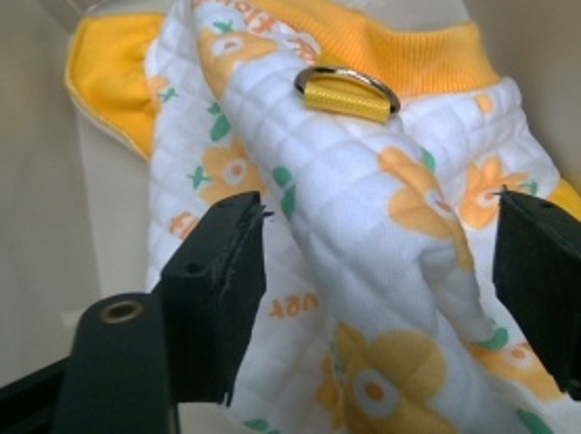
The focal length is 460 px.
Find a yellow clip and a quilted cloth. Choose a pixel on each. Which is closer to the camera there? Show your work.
Yellow clip: pixel (353, 95), depth ~ 10.4 cm
Quilted cloth: pixel (391, 363), depth ~ 7.7 cm
Depths: 7.7 < 10.4
Answer: quilted cloth
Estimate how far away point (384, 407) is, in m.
0.08
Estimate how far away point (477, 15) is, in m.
0.19
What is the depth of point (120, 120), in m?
0.17
